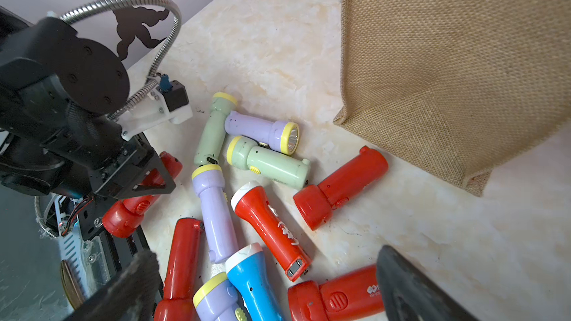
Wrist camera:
To grasp the lilac flashlight at (278, 134), the jaws have to slide right.
To grasp the red flashlight at (318, 199), the jaws have to slide right.
To grasp the blue flashlight at (245, 265), the jaws have to slide left.
The remaining forward travel before the fingers are even with the red flashlight at (318, 199) is 14.3 centimeters.
Judging by the wrist camera, the tool tip reaches alignment with the blue flashlight at (245, 265) by moving down.
Only counting the approach direction, the blue flashlight at (245, 265) is forward of the fingertip plane by 10.1 centimeters.
